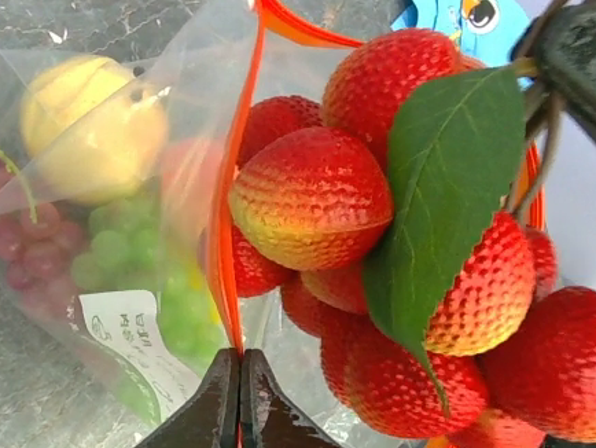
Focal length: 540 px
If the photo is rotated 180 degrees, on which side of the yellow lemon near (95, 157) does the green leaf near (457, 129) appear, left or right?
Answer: Left.
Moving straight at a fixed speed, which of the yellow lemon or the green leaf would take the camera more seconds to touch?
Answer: The yellow lemon.
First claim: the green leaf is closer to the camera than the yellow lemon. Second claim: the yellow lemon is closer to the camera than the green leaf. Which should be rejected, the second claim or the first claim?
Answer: The second claim.
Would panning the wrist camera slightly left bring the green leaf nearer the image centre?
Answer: No.
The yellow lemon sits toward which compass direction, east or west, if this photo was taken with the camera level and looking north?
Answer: West.
